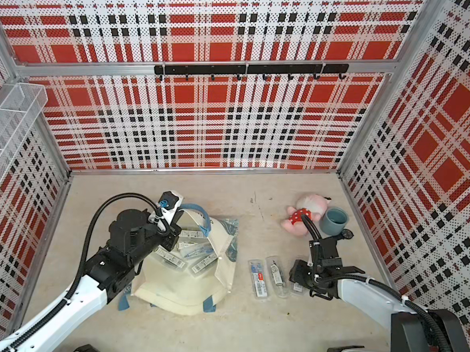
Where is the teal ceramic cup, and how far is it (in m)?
(336, 219), 1.033 m
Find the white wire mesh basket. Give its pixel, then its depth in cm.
(20, 112), 79.2 cm
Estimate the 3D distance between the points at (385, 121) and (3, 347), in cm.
120.8
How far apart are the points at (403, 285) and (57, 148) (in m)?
1.321
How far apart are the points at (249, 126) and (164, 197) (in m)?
0.648
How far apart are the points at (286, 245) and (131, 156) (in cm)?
71.4
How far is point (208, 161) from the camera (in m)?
1.280
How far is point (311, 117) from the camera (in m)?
1.087
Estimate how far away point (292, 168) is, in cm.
127.4
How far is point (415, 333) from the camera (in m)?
0.433
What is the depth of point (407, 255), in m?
0.912
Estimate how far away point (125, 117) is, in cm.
108.7
